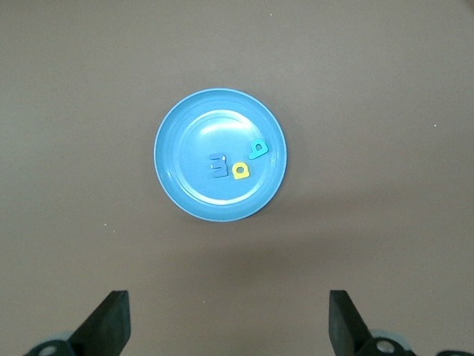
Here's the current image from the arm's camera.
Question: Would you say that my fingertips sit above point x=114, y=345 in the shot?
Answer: Yes.

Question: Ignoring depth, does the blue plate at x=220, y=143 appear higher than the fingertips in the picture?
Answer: Yes.

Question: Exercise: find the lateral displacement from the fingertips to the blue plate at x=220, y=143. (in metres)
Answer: 0.038 metres to the left.

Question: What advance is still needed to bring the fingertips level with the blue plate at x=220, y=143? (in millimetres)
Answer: 359 millimetres.

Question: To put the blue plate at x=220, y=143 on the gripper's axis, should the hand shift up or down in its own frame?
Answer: Up.

